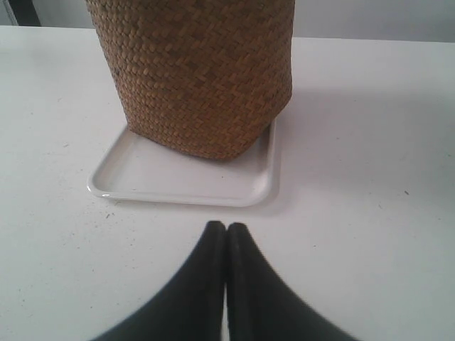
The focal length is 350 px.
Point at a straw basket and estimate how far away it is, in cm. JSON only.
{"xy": [200, 67], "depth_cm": 31.5}
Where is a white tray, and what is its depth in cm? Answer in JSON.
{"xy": [139, 170], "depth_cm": 39.9}
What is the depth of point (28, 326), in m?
0.26
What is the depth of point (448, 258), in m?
0.28
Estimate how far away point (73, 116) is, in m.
0.50
